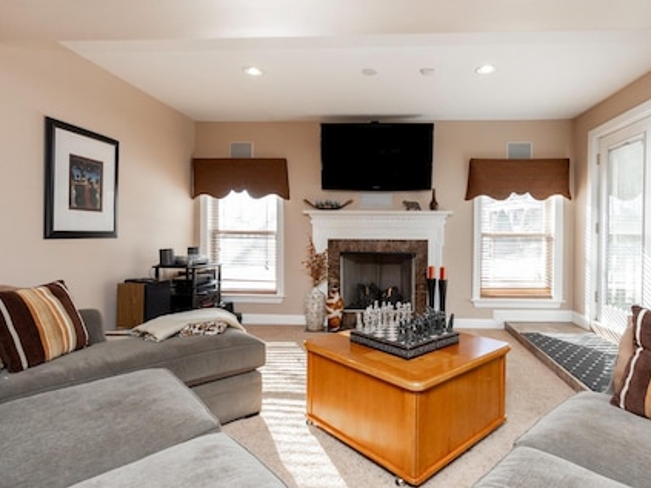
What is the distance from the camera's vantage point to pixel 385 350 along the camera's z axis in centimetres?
214

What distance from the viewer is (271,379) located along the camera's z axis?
10.2 ft

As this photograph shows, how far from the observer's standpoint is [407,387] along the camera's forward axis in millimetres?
1705

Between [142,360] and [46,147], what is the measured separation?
176 centimetres

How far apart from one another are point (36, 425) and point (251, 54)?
262 cm

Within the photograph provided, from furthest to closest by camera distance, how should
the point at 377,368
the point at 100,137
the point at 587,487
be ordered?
1. the point at 100,137
2. the point at 377,368
3. the point at 587,487

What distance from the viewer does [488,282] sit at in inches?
177

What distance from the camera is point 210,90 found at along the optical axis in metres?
3.87

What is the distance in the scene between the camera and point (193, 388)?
2289mm

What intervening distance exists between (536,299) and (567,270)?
492 mm

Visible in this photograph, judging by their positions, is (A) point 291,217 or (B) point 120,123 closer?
(B) point 120,123

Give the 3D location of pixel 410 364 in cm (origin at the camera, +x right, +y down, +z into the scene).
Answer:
(44, 60, 195)

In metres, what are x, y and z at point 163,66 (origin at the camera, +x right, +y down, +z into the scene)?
(-1.28, -1.44, 3.38)

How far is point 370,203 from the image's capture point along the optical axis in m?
4.67

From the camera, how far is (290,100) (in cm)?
406

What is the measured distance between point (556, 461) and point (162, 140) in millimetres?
4294

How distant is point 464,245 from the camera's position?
14.8ft

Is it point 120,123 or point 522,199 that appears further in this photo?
point 522,199

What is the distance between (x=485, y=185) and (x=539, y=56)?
173cm

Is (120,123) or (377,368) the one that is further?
(120,123)

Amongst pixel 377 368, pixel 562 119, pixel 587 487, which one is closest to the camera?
pixel 587 487

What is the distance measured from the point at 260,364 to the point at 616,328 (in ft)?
11.1

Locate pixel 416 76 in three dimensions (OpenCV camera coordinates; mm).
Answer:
(794, -1432, 3280)
